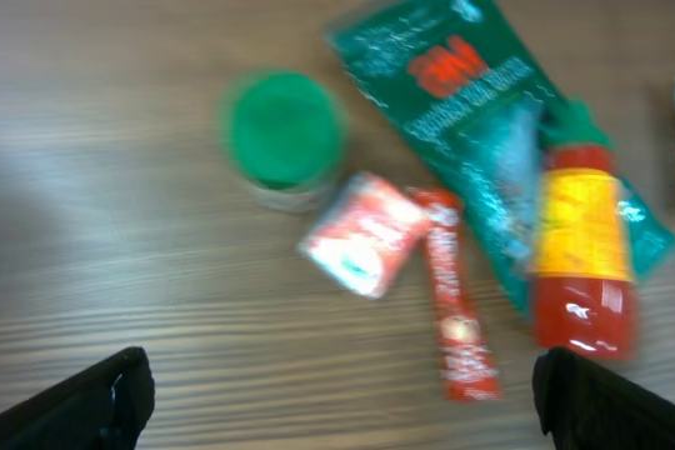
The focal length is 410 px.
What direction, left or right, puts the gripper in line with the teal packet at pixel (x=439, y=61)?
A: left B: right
B
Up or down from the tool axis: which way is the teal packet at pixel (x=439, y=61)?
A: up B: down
A
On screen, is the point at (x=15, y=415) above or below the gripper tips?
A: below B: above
A
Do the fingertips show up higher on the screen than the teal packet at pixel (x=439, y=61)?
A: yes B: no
B
